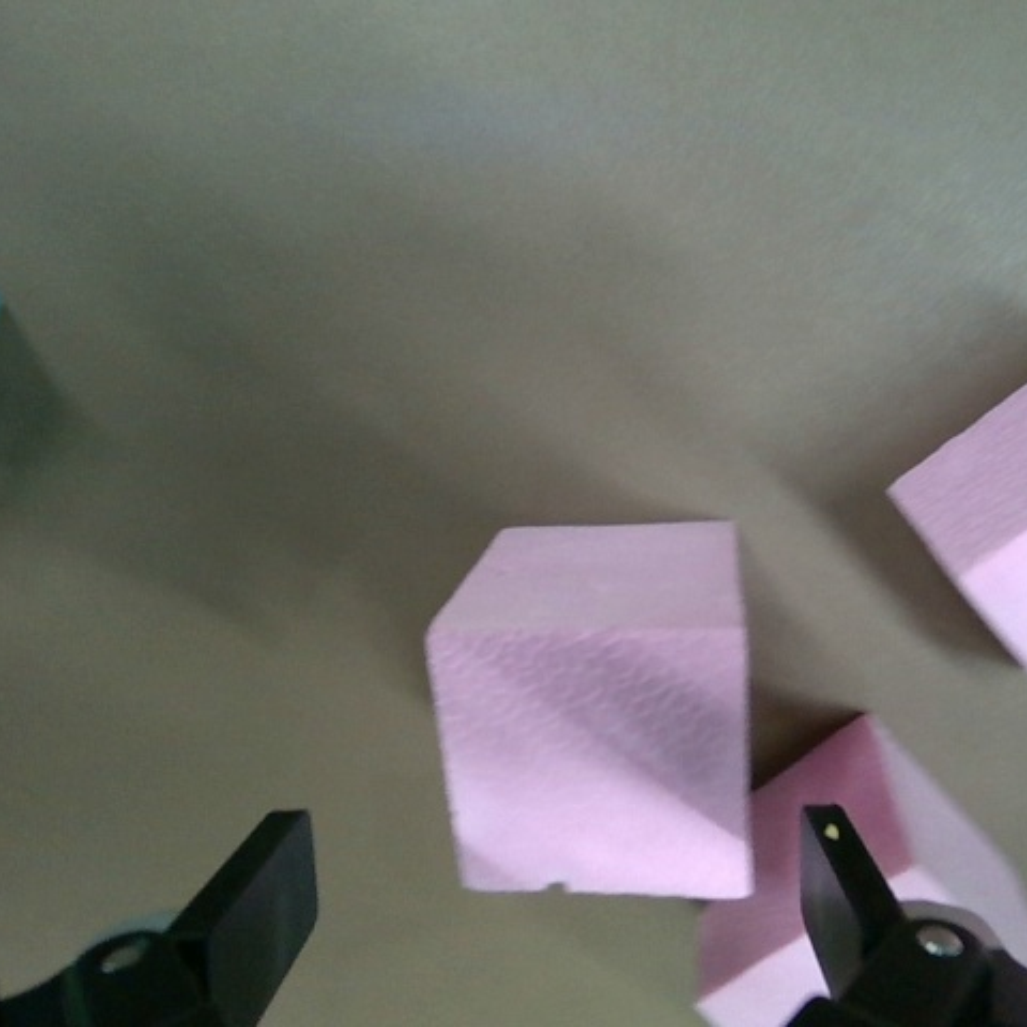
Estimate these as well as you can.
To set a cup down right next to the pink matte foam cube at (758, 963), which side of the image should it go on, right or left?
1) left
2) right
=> 2
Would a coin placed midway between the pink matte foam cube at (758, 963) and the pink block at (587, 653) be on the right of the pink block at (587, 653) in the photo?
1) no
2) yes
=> 2
